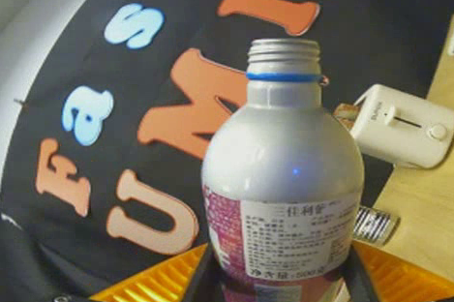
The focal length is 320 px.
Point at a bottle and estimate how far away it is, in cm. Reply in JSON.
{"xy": [281, 165], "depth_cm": 9.7}
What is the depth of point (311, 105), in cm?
10.8
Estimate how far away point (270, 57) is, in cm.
10.2
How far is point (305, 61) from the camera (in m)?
0.103
